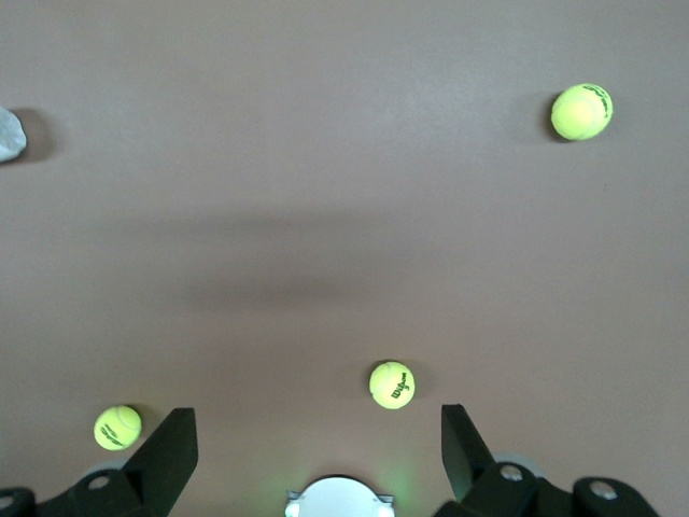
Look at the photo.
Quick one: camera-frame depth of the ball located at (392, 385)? The distance between the camera and the ball located at (392, 385) comes out to 60.3 centimeters.
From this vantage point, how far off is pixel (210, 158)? The distance from the camera to pixel (210, 158) is 59.5 centimeters.
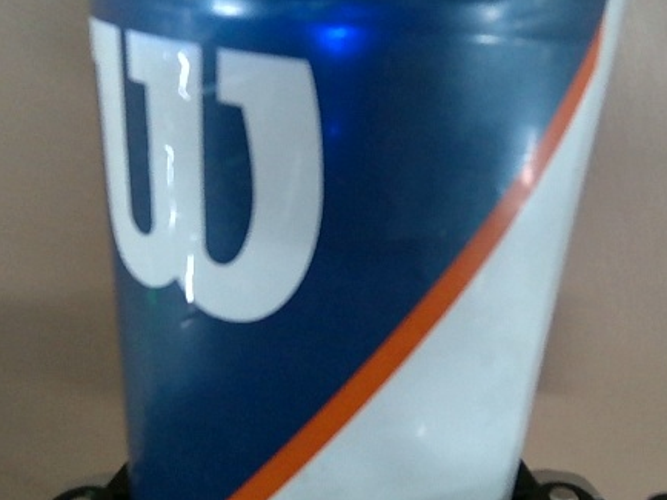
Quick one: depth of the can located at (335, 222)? The distance between the camera and the can located at (335, 222) comes out to 6.9 centimeters.
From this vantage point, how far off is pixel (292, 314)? The distance from the camera to pixel (292, 314) is 7.3 centimeters.
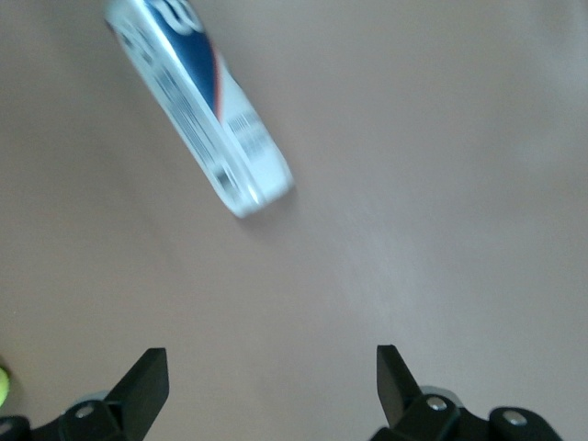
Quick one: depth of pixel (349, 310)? The distance between the camera and pixel (349, 310) comes out to 41.7 centimeters.
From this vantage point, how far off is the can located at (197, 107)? The distance from the camera to the can located at (197, 107) is 32.5 centimeters.
